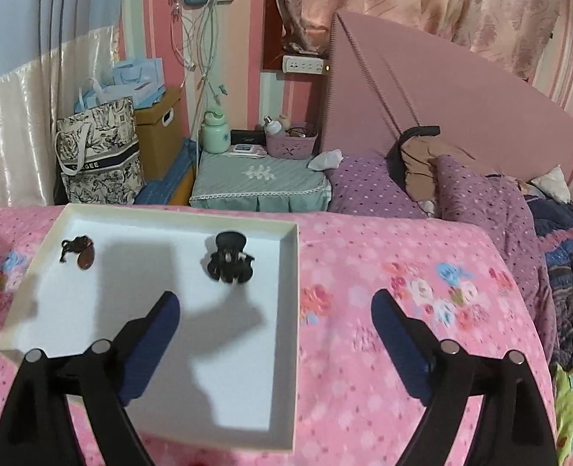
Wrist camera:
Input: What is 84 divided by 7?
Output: 84 divided by 7 is 12.
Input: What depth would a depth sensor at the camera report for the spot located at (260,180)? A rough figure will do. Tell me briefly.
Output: Depth: 35 inches.
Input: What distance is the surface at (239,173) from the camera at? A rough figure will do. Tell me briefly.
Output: 36 inches from the camera.
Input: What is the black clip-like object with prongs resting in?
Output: It is resting in the shallow white tray with a beige rim.
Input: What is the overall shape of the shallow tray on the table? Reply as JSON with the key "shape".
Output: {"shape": "rectangular"}
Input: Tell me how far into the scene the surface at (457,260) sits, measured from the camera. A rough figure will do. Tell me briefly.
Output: It's 13 inches away.
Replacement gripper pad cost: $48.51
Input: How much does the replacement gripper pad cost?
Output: The replacement gripper pad costs $48.51.
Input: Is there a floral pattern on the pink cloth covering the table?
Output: Yes, there is.
